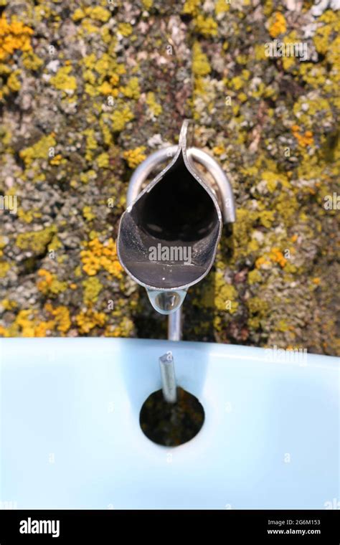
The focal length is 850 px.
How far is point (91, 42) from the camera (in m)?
0.139
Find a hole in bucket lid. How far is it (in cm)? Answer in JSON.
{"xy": [171, 418], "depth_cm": 15.4}
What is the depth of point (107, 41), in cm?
13.9
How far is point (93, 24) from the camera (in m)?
0.139
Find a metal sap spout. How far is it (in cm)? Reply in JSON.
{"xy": [173, 224], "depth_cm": 13.6}
